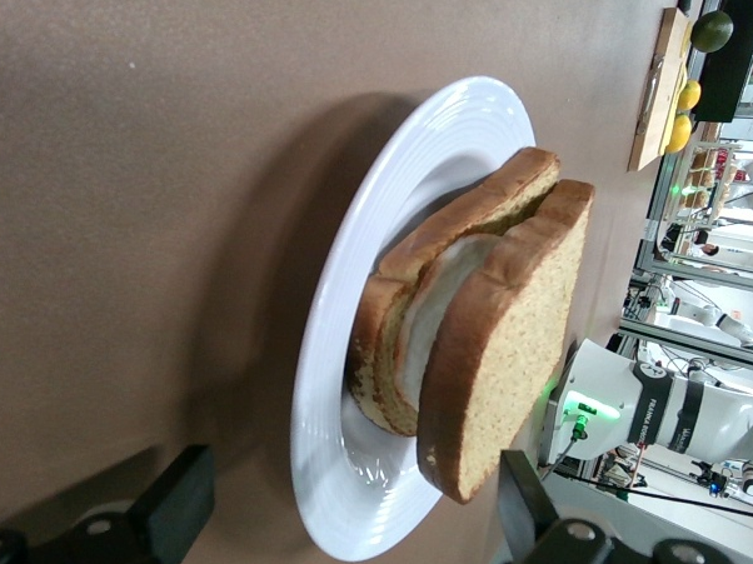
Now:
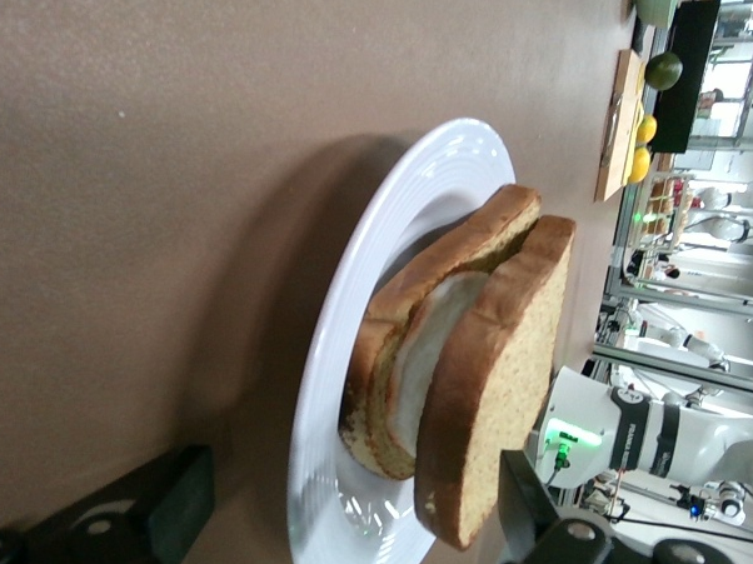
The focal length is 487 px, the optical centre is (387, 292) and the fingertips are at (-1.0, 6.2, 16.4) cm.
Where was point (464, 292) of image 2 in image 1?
[475, 253]
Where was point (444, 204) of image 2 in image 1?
[458, 165]
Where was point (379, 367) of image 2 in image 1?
[387, 324]
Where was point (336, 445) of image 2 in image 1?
[341, 407]
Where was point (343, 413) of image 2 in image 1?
[349, 372]
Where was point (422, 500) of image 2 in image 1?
[423, 453]
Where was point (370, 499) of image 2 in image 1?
[378, 454]
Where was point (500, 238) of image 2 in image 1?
[516, 201]
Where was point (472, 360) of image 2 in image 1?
[475, 319]
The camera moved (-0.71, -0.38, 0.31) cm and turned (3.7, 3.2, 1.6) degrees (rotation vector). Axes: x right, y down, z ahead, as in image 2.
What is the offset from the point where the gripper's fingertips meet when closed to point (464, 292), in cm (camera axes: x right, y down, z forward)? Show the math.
Match in image 1: (475, 253)
Lens distortion: small
Corrected for the turn = (475, 253) rotated by (-3.7, -3.2, -1.6) degrees = (446, 283)
Parallax in x = 446 - 464 = -18 px
Pixels from centre = 446 - 387 = 59 px
Depth = (focal length × move right - pixels from centre × move ahead) / parallax = (487 × (-0.71) - 59 × 0.31) / (-18) = (-345.77 - 18.29) / (-18) = -364.06 / (-18) = 20.2 cm
Right of the camera = (x - centre x) × depth / focal length = (464 - 387) × 20.2 / 487 = 3.2 cm
Down from the camera = (y - centre y) × depth / focal length = (292 - 292) × 20.2 / 487 = 0.0 cm
From the fingertips = (right, down, depth) - fingertips = (3.2, 0.0, 20.2) - (-1.0, 6.2, 16.4) = (4.2, -6.2, 3.8) cm
Would the fingertips close on that exact spot? no
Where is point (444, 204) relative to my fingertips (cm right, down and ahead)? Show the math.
Match in image 1: (458, 165)
Lens distortion: small
Corrected for the turn = (458, 165) rotated by (-3.7, -3.2, -1.6) degrees = (427, 197)
Parallax in x = 427 - 444 = -17 px
Pixels from centre = 427 - 387 = 40 px
Depth = (focal length × move right - pixels from centre × move ahead) / parallax = (487 × (-0.71) - 40 × 0.31) / (-17) = (-345.77 - 12.4) / (-17) = -358.17 / (-17) = 21.1 cm
Right of the camera = (x - centre x) × depth / focal length = (444 - 387) × 21.1 / 487 = 2.5 cm
Down from the camera = (y - centre y) × depth / focal length = (204 - 292) × 21.1 / 487 = -3.8 cm
From the fingertips = (right, down, depth) - fingertips = (2.5, -3.8, 21.1) - (-1.0, 6.2, 16.4) = (3.5, -10.0, 4.7) cm
Would the fingertips close on that exact spot? no
